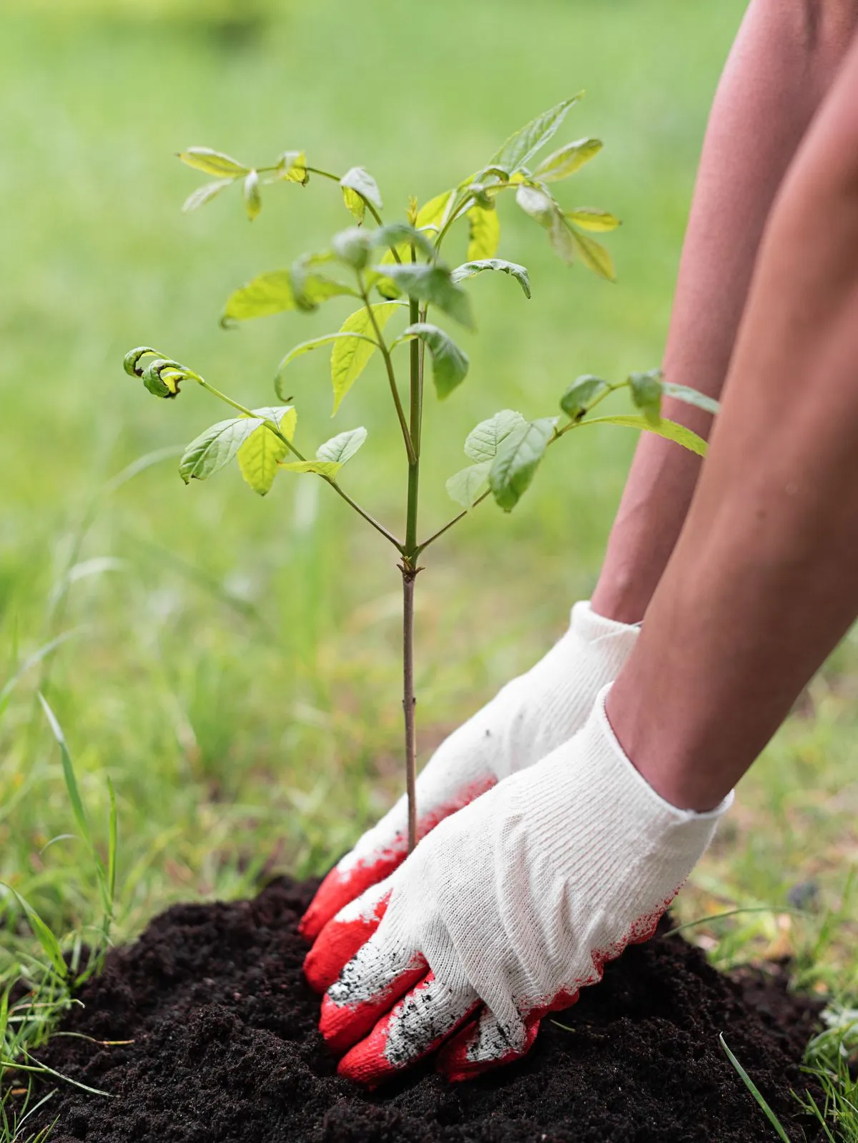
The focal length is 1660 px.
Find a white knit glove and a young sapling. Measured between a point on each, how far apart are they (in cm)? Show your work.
White knit glove: pixel (509, 911), depth ~ 85.9 cm
Young sapling: pixel (411, 301), depth ~ 80.6 cm
Offset in the image plane ~ 31.2 cm
Depth offset = 85.9 - 80.6 = 5.3 cm
Distance = sqrt(offset in the image plane**2 + depth offset**2) = sqrt(31.2**2 + 5.3**2) = 31.6 cm
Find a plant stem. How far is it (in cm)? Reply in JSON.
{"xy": [413, 563], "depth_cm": 86.4}
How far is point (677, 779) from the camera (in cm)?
79.6
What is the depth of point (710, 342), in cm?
95.3
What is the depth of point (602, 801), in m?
0.838
